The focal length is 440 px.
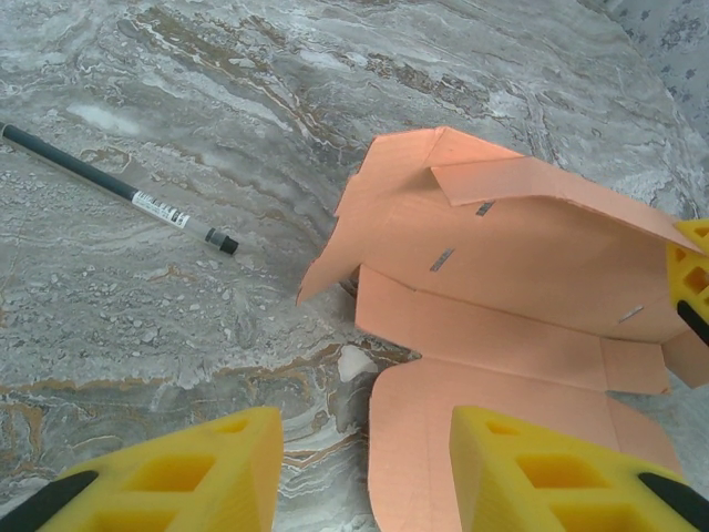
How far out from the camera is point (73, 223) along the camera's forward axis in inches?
7.66

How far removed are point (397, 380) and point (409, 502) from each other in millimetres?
55

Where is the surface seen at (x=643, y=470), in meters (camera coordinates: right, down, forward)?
(0.042, 0.030, 0.064)

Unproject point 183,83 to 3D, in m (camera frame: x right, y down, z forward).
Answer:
(-0.104, -0.108, 0.254)

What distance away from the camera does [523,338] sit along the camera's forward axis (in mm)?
269

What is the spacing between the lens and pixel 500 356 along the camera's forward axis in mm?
258

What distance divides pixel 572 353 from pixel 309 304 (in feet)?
0.576

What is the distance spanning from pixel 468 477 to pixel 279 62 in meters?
0.288

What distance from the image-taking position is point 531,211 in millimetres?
207

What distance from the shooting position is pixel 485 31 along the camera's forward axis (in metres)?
0.437

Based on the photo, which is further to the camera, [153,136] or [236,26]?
[236,26]

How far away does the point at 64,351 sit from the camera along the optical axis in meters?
0.172

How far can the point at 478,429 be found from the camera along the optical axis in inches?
3.04

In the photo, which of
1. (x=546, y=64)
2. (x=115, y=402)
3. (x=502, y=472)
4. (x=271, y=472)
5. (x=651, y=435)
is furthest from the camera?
(x=546, y=64)

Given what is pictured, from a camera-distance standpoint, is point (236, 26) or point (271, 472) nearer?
point (271, 472)

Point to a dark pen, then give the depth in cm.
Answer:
[116,191], 20.9 cm

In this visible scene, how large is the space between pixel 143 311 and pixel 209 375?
40 millimetres

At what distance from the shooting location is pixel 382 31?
1.187 ft
